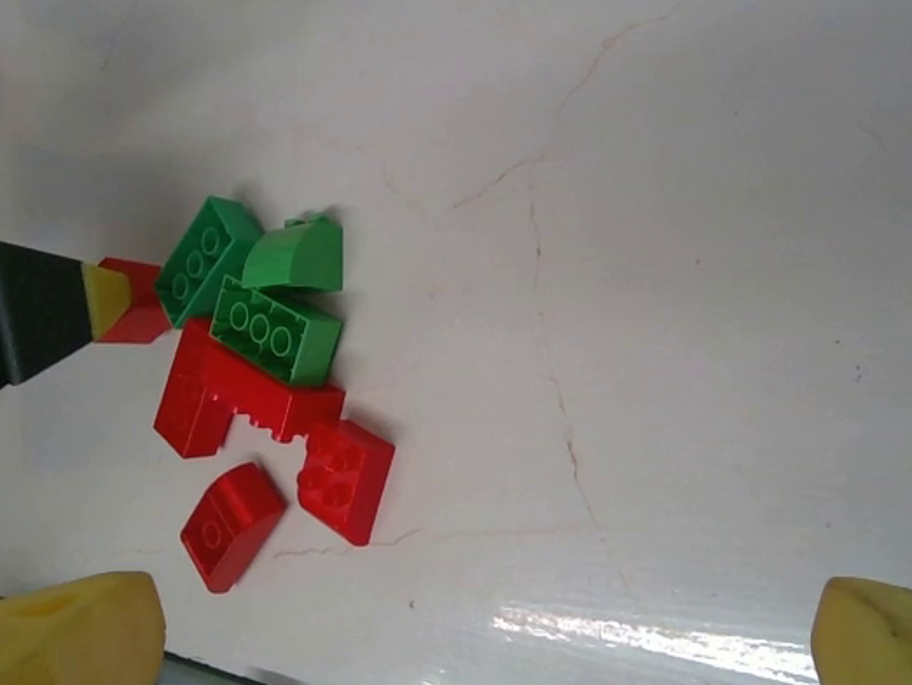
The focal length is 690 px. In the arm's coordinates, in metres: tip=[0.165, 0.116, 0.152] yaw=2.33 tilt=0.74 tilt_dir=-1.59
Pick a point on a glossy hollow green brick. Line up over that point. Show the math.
Glossy hollow green brick: pixel (215, 245)
Spot straight below the gripper: (739, 484)
Offset right in the image ≈ -0.240 m
Offset up in the image ≈ 0.098 m
Image right, in the arm's axes = (cos(yaw), sin(yaw)) = (cos(2.33), sin(2.33)) = (-0.688, 0.725)
Image up, in the arm's axes = (-sin(yaw), cos(yaw)) = (-0.725, -0.688)
Move = offset right × image right + offset up × image up = -0.240 × (-0.688, 0.725) + 0.098 × (-0.725, -0.688) = (0.094, -0.241) m
New position = tip + move = (0.165, 0.116) + (0.094, -0.241) = (0.259, -0.125) m
Distance to move = √(0.094² + (-0.241)²) = 0.259 m
Lined up before the move (within 0.02 m)? 0.259 ≥ 0.02, so no
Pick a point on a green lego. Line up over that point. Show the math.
Green lego: pixel (301, 254)
Spot straight below the gripper: (739, 484)
Offset right in the image ≈ -0.173 m
Offset up in the image ≈ 0.085 m
Image right, in the arm's axes = (cos(yaw), sin(yaw)) = (cos(2.33), sin(2.33)) = (-0.688, 0.725)
Image up, in the arm's axes = (-sin(yaw), cos(yaw)) = (-0.725, -0.688)
Move = offset right × image right + offset up × image up = -0.173 × (-0.688, 0.725) + 0.085 × (-0.725, -0.688) = (0.057, -0.184) m
New position = tip + move = (0.165, 0.116) + (0.057, -0.184) = (0.222, -0.068) m
Distance to move = √(0.057² + (-0.184)²) = 0.193 m
Lined up before the move (within 0.02 m)? 0.193 ≥ 0.02, so no
